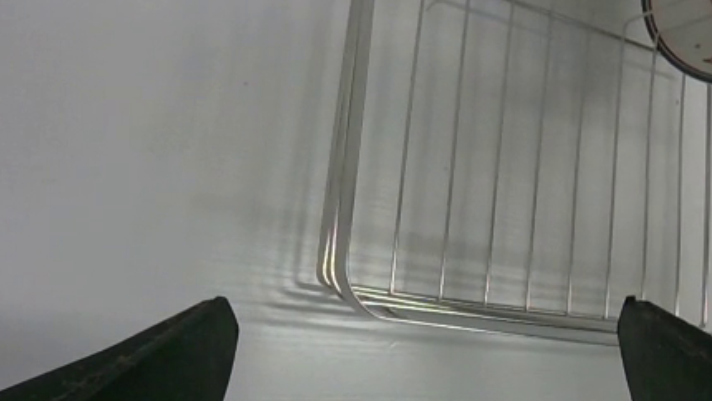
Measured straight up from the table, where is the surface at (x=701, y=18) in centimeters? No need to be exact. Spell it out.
Eight centimetres

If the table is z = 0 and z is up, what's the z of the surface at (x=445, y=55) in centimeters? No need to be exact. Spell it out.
Zero centimetres

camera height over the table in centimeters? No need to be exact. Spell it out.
Thirty-five centimetres

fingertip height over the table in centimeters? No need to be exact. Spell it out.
Twenty-two centimetres

